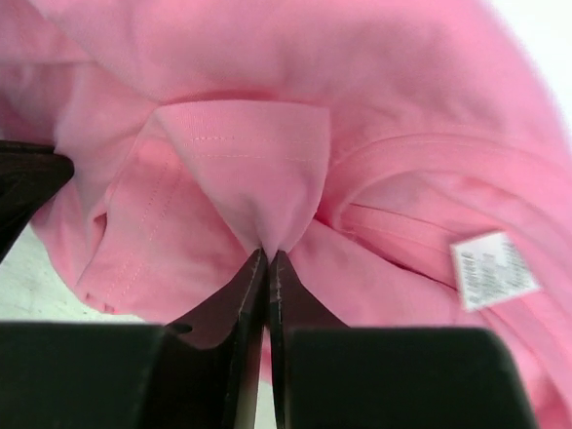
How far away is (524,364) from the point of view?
0.596 ft

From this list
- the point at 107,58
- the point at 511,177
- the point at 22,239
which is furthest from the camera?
the point at 22,239

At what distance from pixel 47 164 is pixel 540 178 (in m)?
0.218

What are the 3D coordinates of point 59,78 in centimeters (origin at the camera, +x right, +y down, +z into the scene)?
(-10.1, -6.1, 16.8)

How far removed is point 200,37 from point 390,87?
7.7 cm

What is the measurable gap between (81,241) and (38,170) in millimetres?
40

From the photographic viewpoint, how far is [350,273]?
174mm

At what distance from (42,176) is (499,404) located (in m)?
0.190

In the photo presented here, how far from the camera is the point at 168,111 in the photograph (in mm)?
154

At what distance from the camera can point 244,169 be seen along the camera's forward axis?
154mm

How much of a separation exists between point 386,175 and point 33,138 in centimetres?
16.7

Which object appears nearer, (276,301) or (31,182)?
(276,301)

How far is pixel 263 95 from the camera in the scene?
0.158 m

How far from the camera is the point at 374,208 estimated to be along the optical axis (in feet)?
0.578

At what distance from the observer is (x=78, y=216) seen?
0.610ft

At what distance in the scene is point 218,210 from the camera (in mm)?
165

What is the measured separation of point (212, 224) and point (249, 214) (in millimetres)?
31

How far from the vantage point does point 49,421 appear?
0.093 ft

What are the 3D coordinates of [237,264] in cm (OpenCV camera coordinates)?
(-2.3, 2.4, 18.0)

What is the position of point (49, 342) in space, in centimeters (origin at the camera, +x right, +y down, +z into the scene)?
(-2.0, 1.1, 3.2)

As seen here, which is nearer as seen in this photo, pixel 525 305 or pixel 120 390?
pixel 120 390

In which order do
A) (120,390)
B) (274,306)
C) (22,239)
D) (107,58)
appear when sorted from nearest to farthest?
(120,390), (274,306), (107,58), (22,239)

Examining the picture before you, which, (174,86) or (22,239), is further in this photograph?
(22,239)
